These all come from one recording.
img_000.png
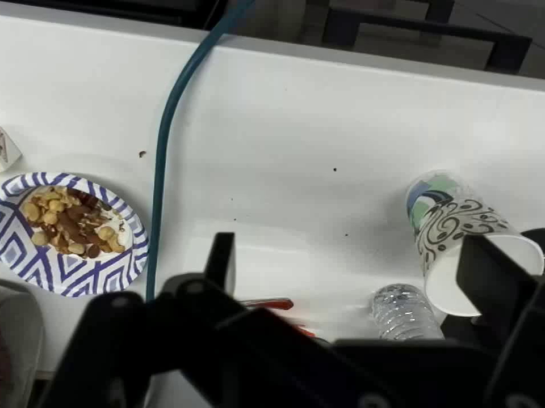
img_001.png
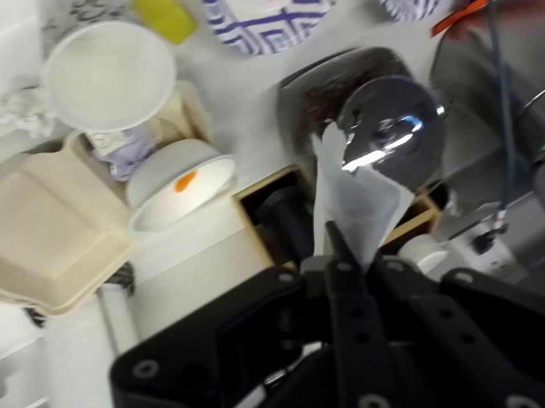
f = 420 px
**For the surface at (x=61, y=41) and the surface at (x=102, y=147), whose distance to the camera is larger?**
My answer is the surface at (x=102, y=147).

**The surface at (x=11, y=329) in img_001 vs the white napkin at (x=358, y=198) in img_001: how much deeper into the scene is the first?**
Around 0.49 metres, I think.

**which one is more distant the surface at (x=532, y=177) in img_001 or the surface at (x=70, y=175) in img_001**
The farther one is the surface at (x=532, y=177) in img_001.

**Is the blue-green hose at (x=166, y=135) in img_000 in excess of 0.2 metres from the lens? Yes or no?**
Yes.

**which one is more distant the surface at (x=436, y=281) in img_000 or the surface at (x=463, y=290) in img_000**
The surface at (x=436, y=281) in img_000 is the more distant one.

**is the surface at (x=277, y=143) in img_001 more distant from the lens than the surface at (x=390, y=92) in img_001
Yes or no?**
Yes.

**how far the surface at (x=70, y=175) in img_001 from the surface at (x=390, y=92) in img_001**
Straight line: 0.36 metres.

